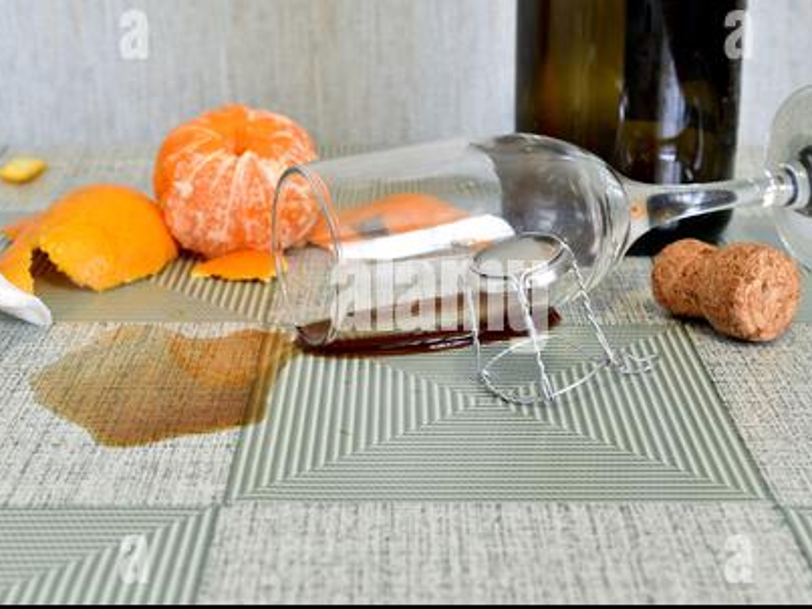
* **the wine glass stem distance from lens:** 71.2 cm
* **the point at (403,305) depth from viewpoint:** 66.0 cm
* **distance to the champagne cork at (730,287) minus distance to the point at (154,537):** 9.5 cm
